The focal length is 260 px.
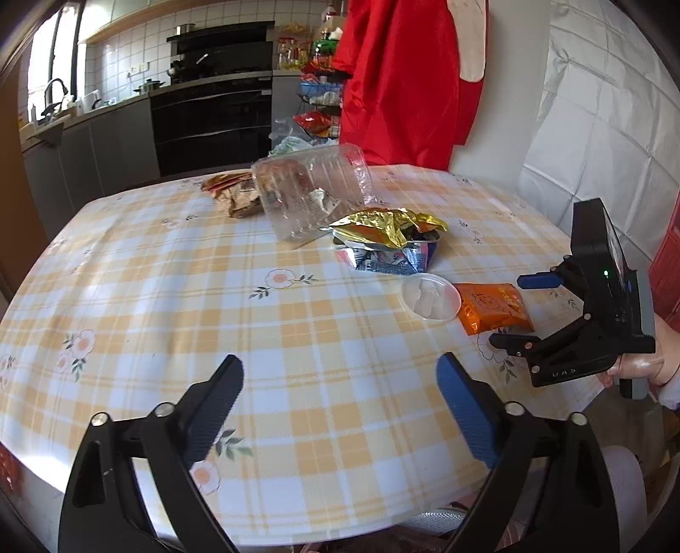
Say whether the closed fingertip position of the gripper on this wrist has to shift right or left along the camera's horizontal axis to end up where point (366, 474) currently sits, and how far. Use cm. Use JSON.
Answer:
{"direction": "right", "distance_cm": 1.9}

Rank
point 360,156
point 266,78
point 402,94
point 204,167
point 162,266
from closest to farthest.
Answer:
point 162,266 < point 360,156 < point 402,94 < point 266,78 < point 204,167

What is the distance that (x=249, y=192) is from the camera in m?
0.313

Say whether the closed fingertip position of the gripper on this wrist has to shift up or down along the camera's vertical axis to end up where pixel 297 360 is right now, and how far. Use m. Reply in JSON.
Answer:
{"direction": "down", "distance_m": 0.027}

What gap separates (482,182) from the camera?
1.986 ft

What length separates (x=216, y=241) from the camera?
0.307 meters

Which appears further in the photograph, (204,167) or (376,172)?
(204,167)

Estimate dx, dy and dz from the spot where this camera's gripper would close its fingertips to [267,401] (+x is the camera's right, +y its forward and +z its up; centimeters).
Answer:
(-5.1, 4.0, -5.1)

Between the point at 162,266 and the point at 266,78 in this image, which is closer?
the point at 162,266

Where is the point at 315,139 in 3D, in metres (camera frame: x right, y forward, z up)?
(-0.118, 1.197, 0.734)

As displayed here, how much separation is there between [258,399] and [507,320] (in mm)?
250

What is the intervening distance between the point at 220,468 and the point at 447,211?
477 mm

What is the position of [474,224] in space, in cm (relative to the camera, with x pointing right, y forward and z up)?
(24.0, 40.8, 10.1)

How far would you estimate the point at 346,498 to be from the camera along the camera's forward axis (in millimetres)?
124

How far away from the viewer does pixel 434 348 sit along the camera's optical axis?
0.217 m

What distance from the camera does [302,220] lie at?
1.068 ft

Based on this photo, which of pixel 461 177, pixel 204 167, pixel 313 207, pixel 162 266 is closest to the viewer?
pixel 162 266

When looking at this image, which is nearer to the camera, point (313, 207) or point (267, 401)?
point (267, 401)

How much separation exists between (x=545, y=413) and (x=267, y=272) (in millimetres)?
319

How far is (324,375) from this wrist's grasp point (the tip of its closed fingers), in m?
0.072

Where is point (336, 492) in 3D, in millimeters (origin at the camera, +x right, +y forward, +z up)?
(-1, 127, -133)

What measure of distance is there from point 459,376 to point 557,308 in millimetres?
319

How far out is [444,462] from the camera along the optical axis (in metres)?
0.142

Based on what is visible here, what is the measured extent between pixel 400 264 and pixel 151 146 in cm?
205.1

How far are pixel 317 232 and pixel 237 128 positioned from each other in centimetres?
172.0

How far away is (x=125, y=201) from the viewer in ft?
1.297

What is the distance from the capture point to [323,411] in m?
0.170
